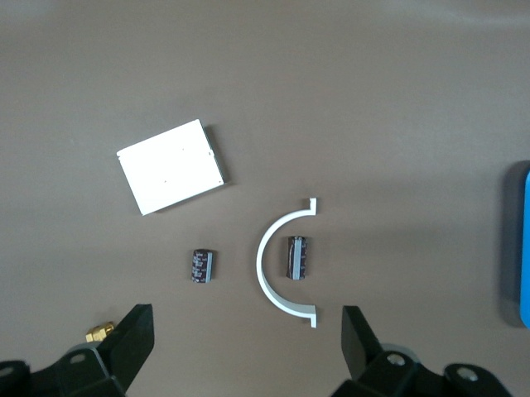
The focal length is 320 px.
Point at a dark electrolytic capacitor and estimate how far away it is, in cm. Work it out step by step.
Pixel: (296, 243)
Edges: (295, 280), (297, 237)
Apparent span = √((297 − 295)² + (280 − 237)²) = 43 px
Physical span ≈ 6.5 cm
Distance = focal length × physical span / apparent span = 320 × 6.5 / 43 = 48.4 cm
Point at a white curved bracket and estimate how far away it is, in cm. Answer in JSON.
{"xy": [295, 309], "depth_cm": 49.4}
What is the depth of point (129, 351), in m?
0.126
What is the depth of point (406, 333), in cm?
51.5
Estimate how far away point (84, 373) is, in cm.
9.7
